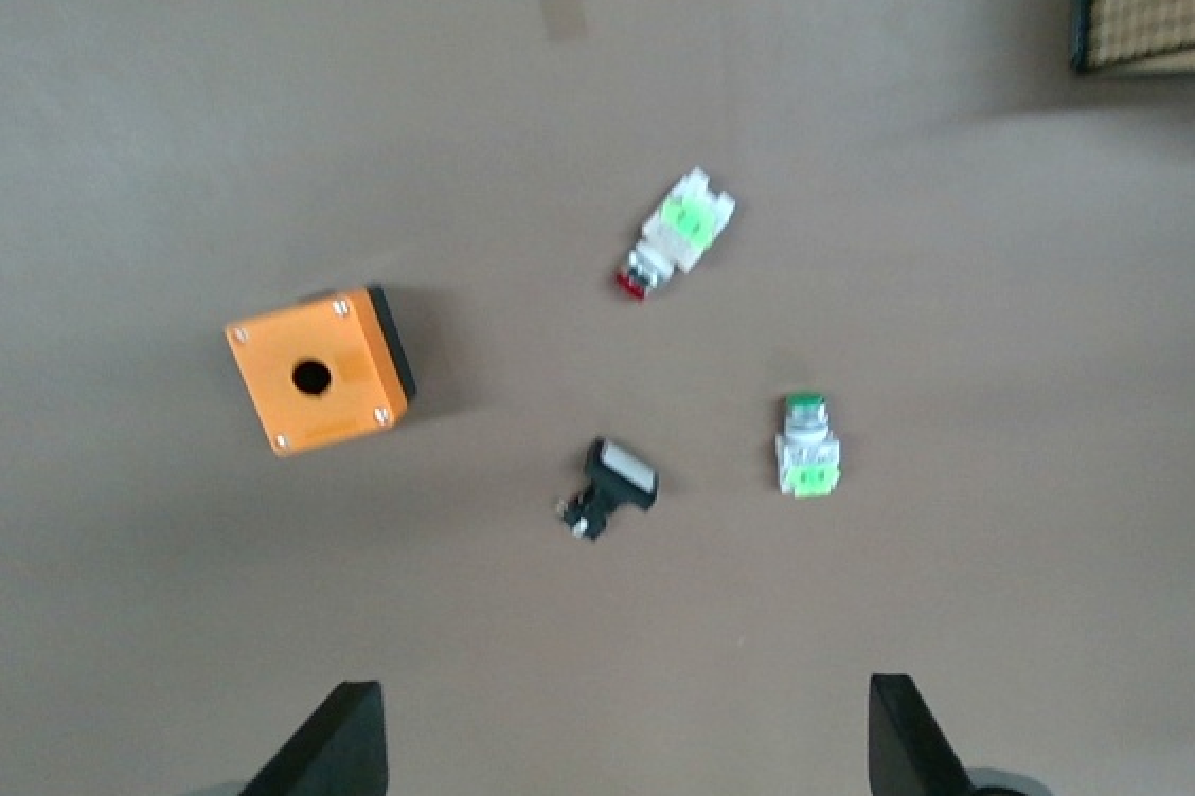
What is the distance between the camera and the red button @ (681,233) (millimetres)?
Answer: 489 mm
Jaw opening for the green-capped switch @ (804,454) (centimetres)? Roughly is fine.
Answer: 4 cm
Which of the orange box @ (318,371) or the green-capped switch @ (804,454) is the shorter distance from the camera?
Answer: the orange box
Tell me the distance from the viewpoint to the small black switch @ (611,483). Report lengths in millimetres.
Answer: 521 mm
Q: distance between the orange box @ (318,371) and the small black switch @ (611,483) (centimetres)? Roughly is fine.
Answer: 18 cm
